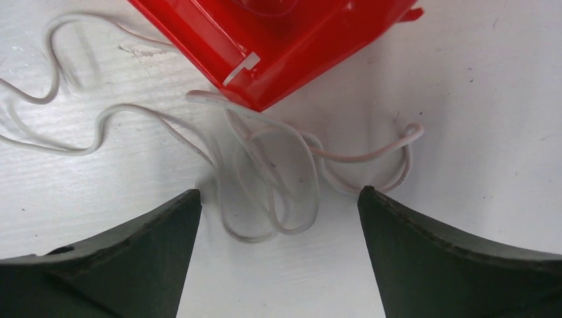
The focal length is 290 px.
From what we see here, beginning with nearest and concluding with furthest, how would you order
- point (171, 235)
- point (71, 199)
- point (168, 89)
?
point (171, 235) < point (168, 89) < point (71, 199)

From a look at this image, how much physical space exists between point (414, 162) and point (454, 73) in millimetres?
46

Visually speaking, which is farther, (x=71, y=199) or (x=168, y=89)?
(x=71, y=199)

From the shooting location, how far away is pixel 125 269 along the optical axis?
7.8 centimetres

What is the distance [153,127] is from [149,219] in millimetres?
56

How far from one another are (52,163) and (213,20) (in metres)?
0.126

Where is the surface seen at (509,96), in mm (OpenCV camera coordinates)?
(108, -31, 135)

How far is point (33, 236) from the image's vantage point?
0.163 m

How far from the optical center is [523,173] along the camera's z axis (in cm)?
15.0

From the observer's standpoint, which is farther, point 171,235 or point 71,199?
point 71,199

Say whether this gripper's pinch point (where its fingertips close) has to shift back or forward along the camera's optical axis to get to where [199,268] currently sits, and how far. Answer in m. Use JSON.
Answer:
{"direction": "forward", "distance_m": 0.023}

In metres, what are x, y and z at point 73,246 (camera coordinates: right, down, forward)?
(-0.058, 0.024, 0.079)

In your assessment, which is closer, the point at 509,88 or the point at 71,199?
the point at 509,88

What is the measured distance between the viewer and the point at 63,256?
0.068 metres

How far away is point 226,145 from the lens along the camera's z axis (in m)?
0.143

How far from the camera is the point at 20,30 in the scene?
0.404 ft

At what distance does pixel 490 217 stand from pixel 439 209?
3.1 cm

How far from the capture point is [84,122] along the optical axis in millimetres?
138

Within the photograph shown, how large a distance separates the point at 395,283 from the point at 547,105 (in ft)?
0.383

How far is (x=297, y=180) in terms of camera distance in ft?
0.495

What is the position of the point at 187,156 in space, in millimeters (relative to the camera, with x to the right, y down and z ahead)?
(-48, -3, 145)

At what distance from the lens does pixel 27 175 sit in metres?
0.149

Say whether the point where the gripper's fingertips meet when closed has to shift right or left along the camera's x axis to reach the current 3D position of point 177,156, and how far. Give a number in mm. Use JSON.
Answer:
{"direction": "left", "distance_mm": 52}

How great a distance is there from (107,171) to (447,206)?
0.184 meters

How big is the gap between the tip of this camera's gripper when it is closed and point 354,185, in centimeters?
4.1

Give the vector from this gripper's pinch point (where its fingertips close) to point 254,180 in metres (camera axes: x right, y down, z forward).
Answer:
(-0.013, -0.008, 0.001)

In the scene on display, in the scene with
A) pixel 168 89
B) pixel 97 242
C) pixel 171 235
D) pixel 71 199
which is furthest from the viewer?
pixel 71 199
